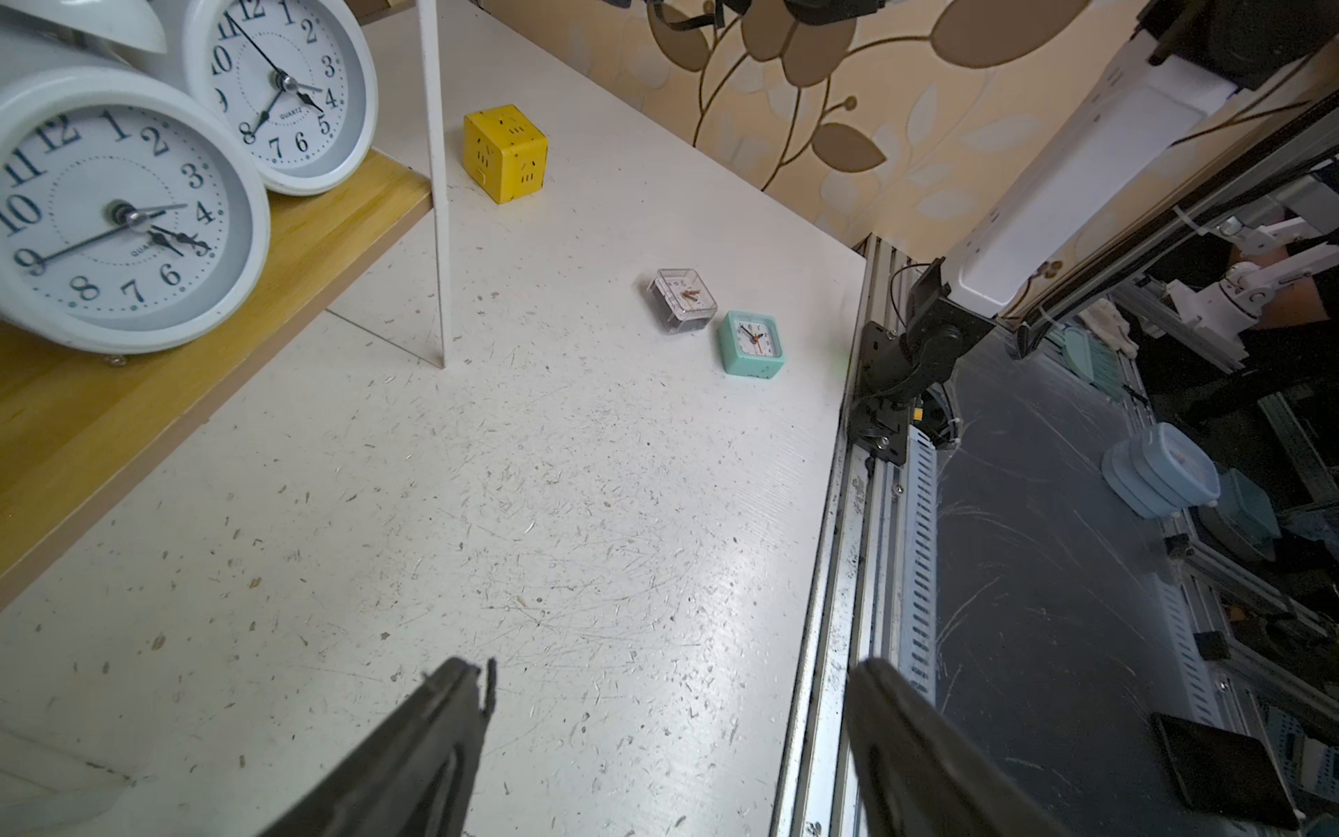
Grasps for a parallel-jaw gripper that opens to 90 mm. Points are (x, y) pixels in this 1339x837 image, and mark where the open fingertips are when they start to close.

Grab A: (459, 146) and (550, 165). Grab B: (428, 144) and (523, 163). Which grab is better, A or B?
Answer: A

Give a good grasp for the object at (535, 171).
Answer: [[459, 145], [550, 169]]

